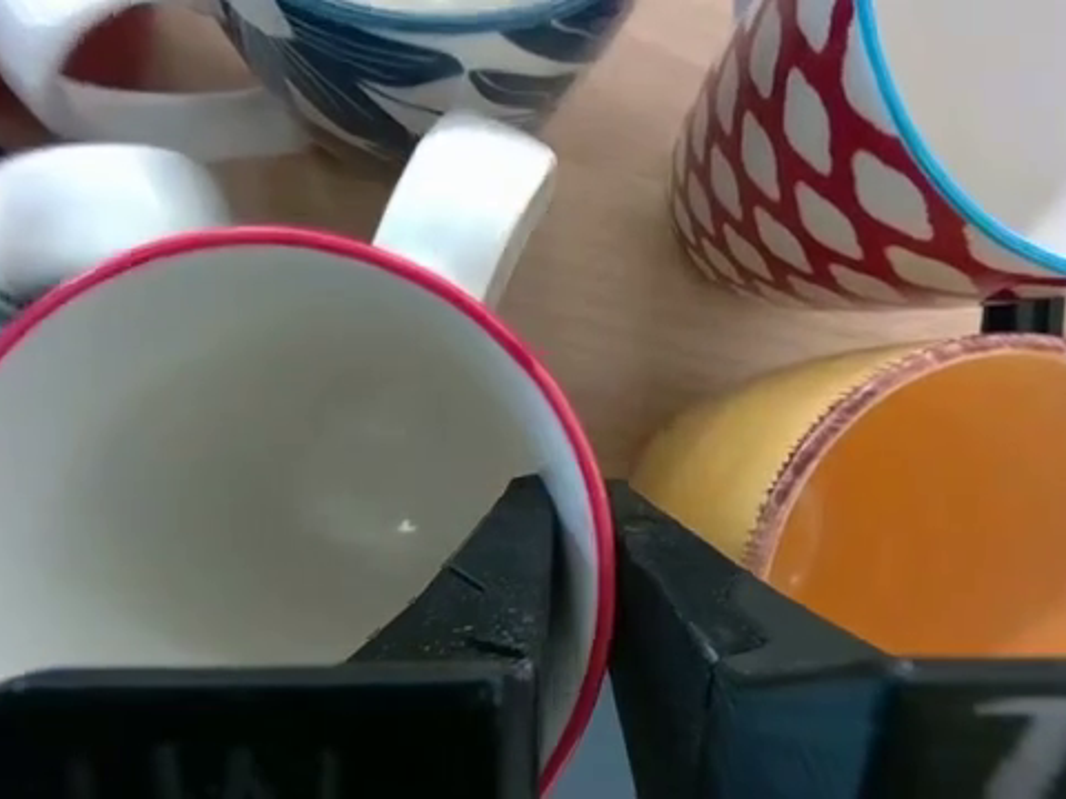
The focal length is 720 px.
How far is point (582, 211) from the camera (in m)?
0.21
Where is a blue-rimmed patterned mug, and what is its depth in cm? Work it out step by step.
Pixel: (367, 65)
Opposite edges: (7, 79), (574, 79)
Apparent size = 574 - 7 = 567 px
Real size ≈ 8.4 cm
Distance = focal length · real size / apparent size = 720 · 8.4 / 567 = 10.7 cm
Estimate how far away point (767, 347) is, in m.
0.22
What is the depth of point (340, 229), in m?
0.20
